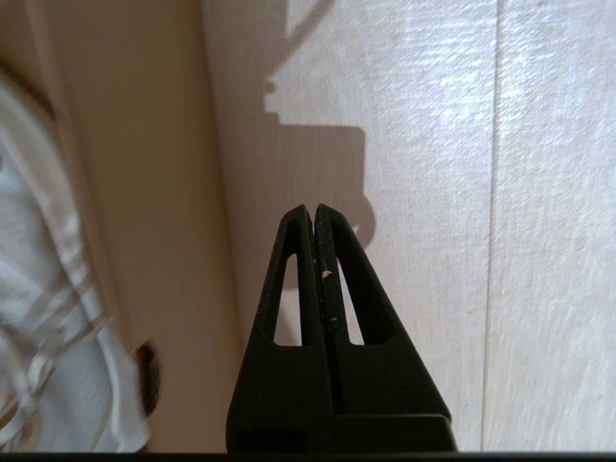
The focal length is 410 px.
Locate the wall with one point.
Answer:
(148,192)

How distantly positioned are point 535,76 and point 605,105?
35 mm

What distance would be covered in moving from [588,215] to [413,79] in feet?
0.377

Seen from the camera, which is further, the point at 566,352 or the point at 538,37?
the point at 566,352

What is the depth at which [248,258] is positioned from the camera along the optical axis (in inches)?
9.66

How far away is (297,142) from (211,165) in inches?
1.87

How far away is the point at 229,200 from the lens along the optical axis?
0.784ft

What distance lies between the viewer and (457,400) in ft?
0.934

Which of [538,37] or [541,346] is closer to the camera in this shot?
[538,37]

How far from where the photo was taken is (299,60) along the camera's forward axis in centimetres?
20.5

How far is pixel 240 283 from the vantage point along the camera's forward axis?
250 millimetres

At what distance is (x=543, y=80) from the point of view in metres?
0.196

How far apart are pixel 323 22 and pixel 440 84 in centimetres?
6.3

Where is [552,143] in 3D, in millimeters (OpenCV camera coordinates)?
(117, -42, 208)

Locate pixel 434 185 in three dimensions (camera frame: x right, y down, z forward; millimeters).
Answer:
(66, -24, 223)

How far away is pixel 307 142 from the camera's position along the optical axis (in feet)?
0.728

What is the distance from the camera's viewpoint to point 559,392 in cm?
27.3
